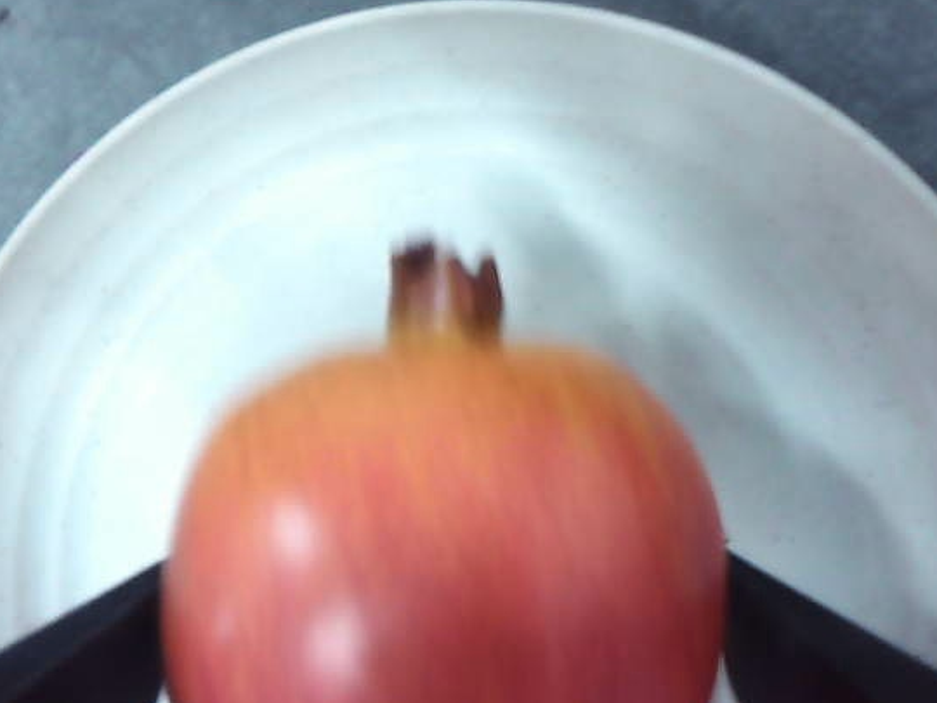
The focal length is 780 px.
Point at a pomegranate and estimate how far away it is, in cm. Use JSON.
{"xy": [446, 568], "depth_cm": 8.1}
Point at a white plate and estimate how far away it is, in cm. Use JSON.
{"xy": [686, 219], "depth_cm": 14.3}
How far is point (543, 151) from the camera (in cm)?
14.2
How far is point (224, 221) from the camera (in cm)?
15.0
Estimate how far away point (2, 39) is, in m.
0.18
